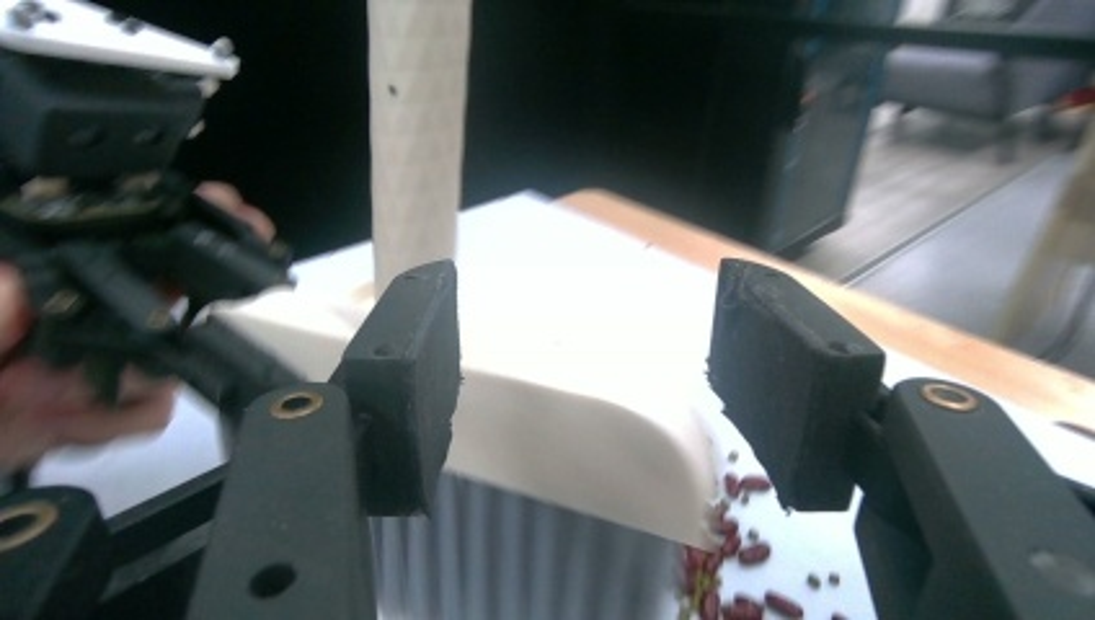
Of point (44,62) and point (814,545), point (814,545) is lower.
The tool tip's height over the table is 18 cm.
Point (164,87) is 20 cm above the table.
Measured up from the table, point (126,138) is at 19 cm.
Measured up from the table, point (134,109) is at 19 cm.
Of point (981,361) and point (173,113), point (981,361) is lower.
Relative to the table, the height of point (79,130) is 19 cm.
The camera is 24 cm above the table.
